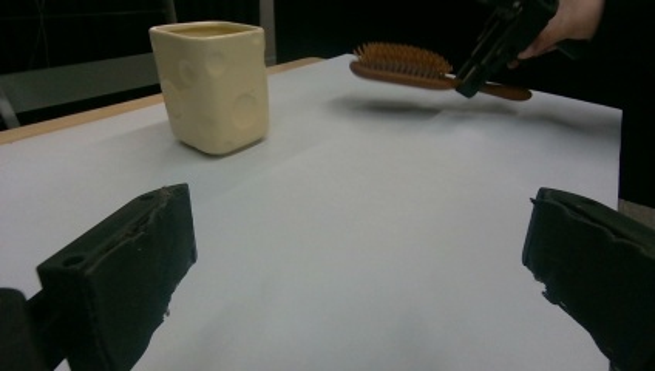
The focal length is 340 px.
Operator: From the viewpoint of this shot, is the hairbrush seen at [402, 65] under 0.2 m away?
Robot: no
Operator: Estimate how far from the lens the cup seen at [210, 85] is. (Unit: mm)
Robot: Approximately 286 mm.
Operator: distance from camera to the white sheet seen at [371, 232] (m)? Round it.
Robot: Maybe 0.25 m.
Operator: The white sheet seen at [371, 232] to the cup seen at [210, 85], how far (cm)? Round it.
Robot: Looks like 18 cm.
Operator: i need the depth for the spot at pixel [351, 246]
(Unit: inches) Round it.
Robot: Depth: 9 in.
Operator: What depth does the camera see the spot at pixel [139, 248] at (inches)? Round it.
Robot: 3 in from the camera.
